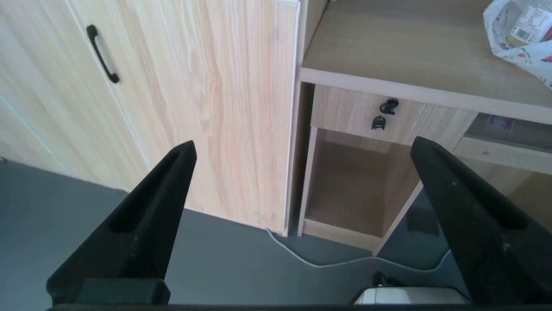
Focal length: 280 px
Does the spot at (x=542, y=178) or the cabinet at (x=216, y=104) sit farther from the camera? spot at (x=542, y=178)
